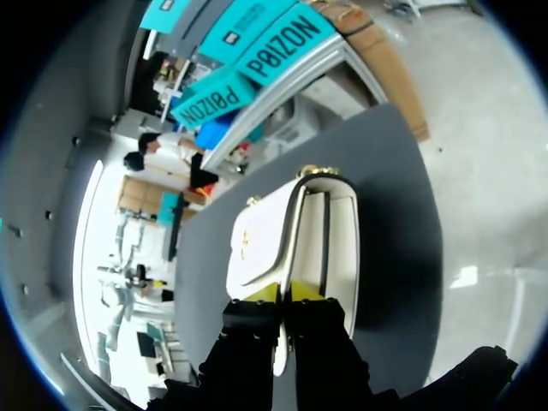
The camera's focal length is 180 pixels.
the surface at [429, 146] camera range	684mm
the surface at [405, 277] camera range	129mm
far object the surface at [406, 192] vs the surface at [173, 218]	the surface at [173, 218]
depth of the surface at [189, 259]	695mm
